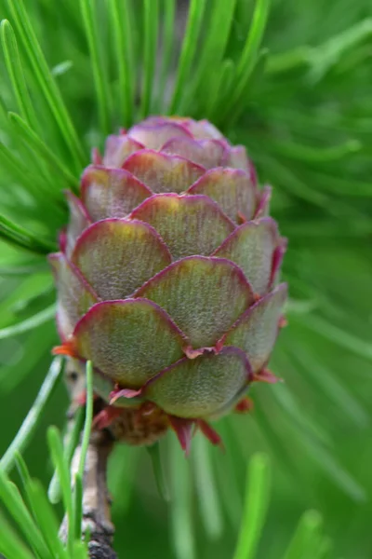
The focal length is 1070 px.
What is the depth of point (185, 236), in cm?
9.3
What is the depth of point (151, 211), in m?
0.093
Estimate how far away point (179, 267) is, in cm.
9.1
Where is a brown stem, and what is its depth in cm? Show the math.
Pixel: (95, 497)
Endpoints: (93, 432), (97, 558)
Apparent span = √((97 − 93)² + (558 − 432)²) = 126 px
Actual span ≈ 1.1 cm
Depth = focal length × actual span / apparent span = 1070 × 1.1 / 126 = 9.3 cm
